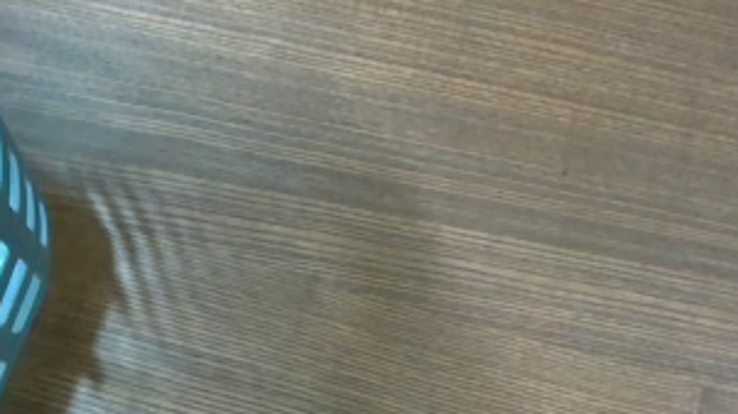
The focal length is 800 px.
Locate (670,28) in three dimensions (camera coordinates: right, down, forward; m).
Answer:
(0.139, -0.083, 0.374)

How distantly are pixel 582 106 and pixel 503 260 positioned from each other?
0.265ft

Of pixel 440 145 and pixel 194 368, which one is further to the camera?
pixel 440 145

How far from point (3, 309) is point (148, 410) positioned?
0.237 ft

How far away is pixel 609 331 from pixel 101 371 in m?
0.206

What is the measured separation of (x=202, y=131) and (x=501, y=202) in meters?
0.131

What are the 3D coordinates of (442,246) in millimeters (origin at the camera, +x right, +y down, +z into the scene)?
(30, 17, 335)

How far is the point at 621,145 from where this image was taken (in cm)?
35.5

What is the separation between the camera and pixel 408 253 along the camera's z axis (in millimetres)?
333

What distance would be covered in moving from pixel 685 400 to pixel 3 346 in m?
0.265

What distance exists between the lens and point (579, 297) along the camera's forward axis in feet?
1.094

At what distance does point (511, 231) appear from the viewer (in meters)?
0.339

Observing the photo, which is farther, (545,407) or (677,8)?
(677,8)

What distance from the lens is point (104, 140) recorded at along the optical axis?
33.6 centimetres

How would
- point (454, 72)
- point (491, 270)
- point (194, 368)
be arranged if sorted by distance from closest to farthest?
point (194, 368), point (491, 270), point (454, 72)

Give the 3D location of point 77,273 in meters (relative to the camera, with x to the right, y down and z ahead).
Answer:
(-0.119, 0.027, 0.319)

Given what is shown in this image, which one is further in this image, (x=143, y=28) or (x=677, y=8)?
(x=677, y=8)

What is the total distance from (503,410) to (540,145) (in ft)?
0.378

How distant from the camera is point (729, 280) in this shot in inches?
13.44

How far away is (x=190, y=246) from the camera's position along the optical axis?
0.326 m

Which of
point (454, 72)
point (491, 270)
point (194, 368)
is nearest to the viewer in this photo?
point (194, 368)

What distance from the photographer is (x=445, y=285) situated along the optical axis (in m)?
0.330

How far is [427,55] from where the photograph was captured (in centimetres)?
35.9
